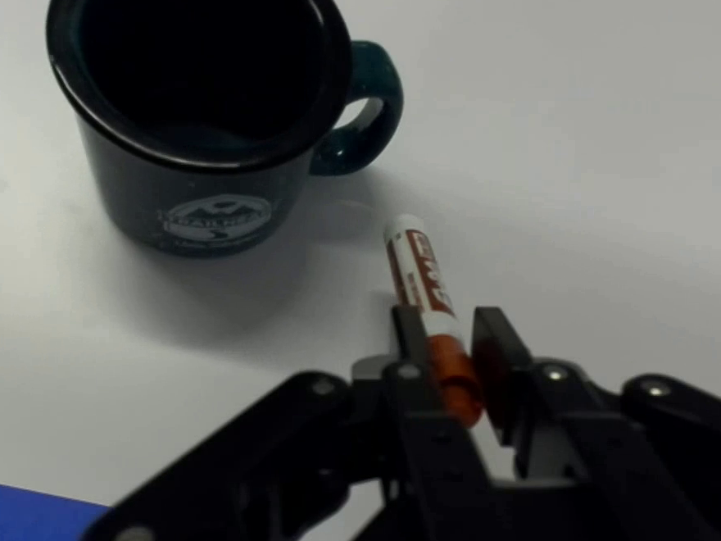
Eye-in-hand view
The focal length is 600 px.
the red marker seen at (423, 271) z distance from camera - 20.3 cm
camera depth of the surface at (187, 338) - 25.8 cm
measured depth of the surface at (297, 250) - 28.7 cm
distance the red marker seen at (423, 271) to the surface at (297, 250) - 9.9 cm
the surface at (137, 306) camera distance - 25.6 cm
